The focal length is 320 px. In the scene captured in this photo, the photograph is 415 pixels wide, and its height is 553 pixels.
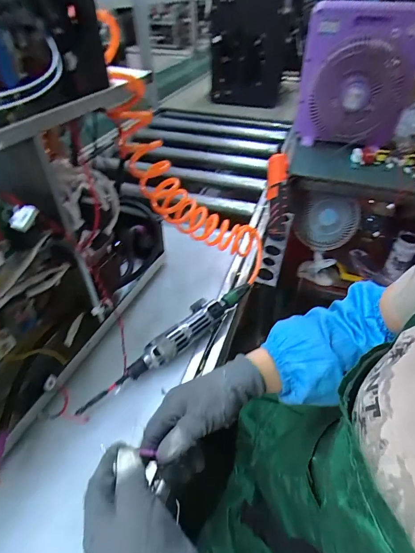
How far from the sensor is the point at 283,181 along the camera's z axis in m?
0.724

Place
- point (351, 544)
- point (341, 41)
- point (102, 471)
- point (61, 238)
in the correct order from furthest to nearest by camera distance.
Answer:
point (341, 41) > point (61, 238) > point (102, 471) > point (351, 544)

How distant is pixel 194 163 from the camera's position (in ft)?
3.485

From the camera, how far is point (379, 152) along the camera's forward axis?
92.9 centimetres

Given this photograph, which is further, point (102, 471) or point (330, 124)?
point (330, 124)

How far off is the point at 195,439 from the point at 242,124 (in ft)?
4.160

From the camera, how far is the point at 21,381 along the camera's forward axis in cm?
45.3

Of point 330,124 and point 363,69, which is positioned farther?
point 330,124

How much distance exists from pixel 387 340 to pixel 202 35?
2.473 m

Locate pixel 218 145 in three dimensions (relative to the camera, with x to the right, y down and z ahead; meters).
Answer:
(0.041, -0.464, 1.160)

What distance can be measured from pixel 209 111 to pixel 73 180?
112.6cm

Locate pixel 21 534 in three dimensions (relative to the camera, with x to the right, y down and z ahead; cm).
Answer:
(-20.0, 27.8, 33.7)

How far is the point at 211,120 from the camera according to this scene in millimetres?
1333

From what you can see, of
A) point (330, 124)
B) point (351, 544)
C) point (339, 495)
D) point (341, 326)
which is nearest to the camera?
point (351, 544)

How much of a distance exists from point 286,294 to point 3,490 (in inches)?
39.46

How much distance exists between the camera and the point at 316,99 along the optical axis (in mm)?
952

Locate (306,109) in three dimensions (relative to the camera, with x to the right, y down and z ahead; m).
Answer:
(0.321, -0.539, 1.052)

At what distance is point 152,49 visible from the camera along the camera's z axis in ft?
6.323

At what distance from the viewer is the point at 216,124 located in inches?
51.58

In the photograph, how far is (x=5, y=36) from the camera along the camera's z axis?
0.998 ft

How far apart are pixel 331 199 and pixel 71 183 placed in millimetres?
797

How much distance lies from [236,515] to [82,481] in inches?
8.85

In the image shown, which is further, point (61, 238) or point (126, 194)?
point (126, 194)
